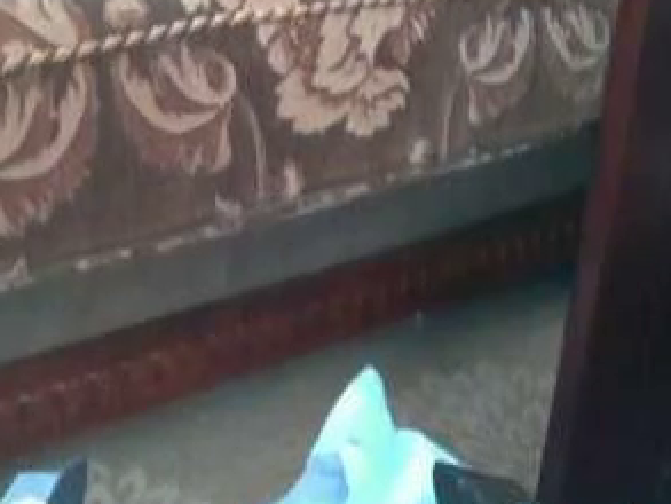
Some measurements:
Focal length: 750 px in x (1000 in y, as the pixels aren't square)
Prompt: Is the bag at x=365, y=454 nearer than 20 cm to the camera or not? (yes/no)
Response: no

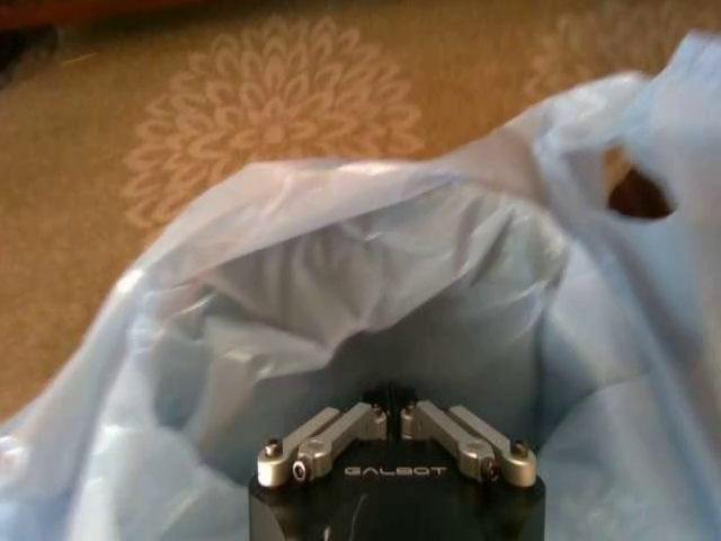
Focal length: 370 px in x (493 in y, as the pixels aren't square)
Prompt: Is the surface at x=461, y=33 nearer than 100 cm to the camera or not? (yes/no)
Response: yes

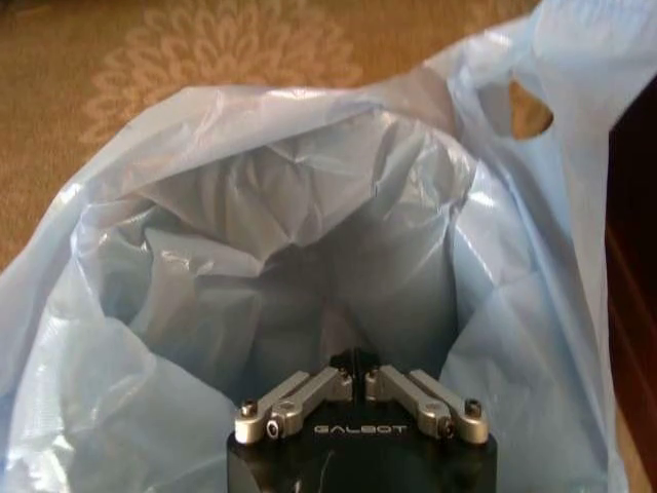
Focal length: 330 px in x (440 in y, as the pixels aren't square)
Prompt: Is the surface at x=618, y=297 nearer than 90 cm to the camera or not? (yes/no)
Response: yes

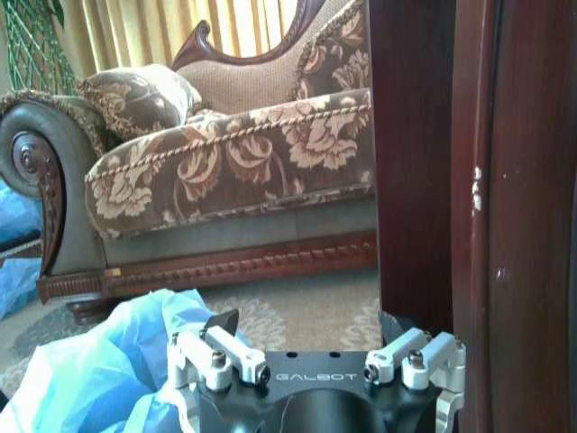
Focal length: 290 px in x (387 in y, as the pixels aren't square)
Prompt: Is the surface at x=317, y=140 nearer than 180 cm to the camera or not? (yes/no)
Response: yes

